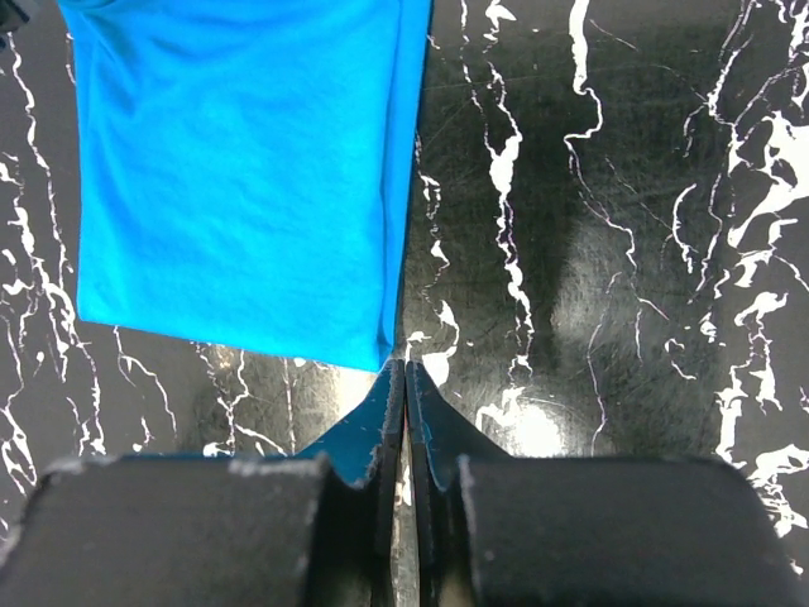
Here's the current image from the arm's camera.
I need the approach-axis distance from the fingertips to the blue cloth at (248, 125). Reply in plain English.
=> In the gripper's forward direction, the gap from the tips to the blue cloth measures 15.3cm.
How far do I shift left or right to line up with the blue cloth? Reply in plain English.
=> The TCP must translate sideways to align with the blue cloth, by 8.0cm to the left.
